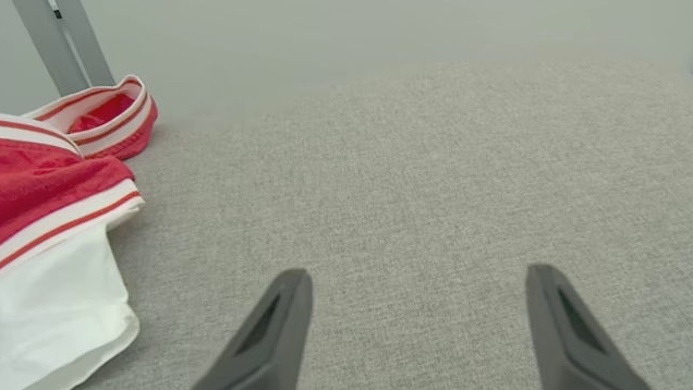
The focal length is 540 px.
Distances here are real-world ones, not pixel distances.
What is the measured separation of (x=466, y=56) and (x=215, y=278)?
0.697 metres

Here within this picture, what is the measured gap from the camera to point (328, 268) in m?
0.257

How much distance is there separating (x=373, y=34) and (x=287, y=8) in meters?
0.129

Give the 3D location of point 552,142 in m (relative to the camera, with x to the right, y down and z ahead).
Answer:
(0.130, -0.033, 0.331)

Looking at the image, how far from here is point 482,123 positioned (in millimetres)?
363

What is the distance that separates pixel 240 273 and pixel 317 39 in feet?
1.994

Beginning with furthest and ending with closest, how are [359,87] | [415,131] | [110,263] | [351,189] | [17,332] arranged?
[359,87], [415,131], [351,189], [110,263], [17,332]

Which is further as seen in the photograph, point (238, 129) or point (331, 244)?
point (238, 129)

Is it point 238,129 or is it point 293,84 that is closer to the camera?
point 238,129

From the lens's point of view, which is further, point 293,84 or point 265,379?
point 293,84

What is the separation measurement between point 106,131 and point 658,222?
33.6 centimetres

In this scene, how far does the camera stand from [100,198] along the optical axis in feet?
0.963

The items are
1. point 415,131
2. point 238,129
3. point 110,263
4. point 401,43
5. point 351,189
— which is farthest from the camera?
point 401,43

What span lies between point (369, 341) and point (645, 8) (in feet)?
2.919

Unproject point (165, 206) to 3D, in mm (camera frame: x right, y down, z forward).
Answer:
(-105, 8, 323)

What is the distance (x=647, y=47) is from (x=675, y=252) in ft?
2.640

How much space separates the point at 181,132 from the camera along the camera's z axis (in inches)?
16.42

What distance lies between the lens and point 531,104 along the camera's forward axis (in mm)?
384

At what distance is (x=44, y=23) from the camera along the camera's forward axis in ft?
2.458

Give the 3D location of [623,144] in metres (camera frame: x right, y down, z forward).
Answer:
(0.171, -0.031, 0.319)

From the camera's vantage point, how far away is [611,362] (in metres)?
0.076

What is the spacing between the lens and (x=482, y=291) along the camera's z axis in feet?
0.760

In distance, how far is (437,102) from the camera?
0.403 m
